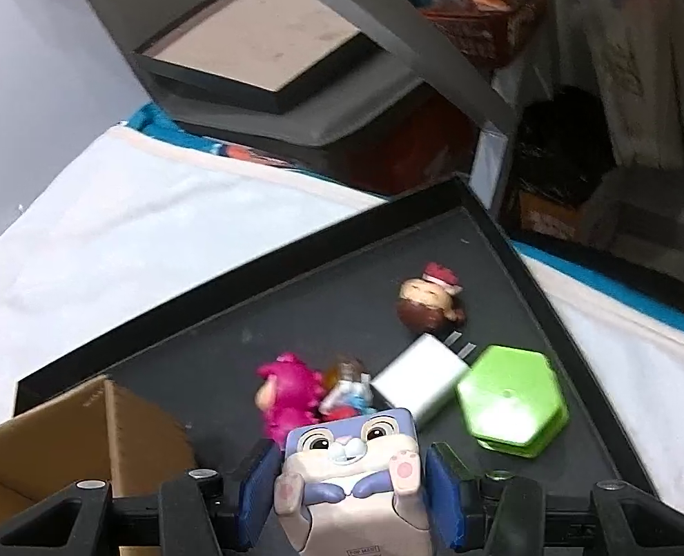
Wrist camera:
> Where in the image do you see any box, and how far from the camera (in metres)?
77,458, 0.299 metres
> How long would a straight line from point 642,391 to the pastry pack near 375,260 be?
I can't spot any pastry pack.
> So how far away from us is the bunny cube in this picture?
0.117 metres
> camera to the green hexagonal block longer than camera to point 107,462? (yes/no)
no
